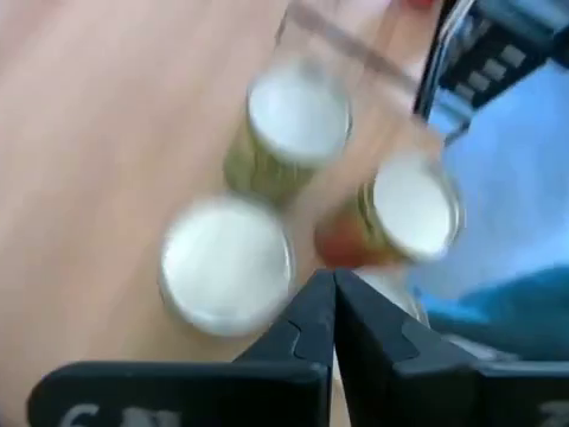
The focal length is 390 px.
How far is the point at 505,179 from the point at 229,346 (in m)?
1.717

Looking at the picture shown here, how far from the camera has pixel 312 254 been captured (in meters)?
0.316

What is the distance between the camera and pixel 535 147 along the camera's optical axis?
1.846 meters

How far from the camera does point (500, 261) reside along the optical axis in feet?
5.200

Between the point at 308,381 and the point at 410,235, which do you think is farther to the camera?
the point at 410,235

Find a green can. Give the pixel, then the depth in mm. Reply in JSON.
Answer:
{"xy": [299, 119], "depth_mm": 235}

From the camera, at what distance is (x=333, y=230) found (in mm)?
282

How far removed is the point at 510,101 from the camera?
6.180 ft

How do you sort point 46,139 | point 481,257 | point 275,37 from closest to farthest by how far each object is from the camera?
point 46,139 < point 275,37 < point 481,257

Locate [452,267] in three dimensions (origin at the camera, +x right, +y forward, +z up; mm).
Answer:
(665, 1503, -214)

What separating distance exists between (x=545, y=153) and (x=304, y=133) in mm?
2081

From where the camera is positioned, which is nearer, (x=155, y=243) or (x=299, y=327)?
(x=299, y=327)

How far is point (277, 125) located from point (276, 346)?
18.2 cm

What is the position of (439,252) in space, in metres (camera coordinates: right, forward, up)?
(0.095, 0.234, -0.024)

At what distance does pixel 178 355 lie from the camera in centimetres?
39.7

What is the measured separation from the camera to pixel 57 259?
0.387 metres

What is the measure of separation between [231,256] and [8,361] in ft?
0.964

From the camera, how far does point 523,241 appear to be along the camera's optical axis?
1655 mm

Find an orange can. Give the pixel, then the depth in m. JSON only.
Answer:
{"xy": [413, 206], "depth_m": 0.237}
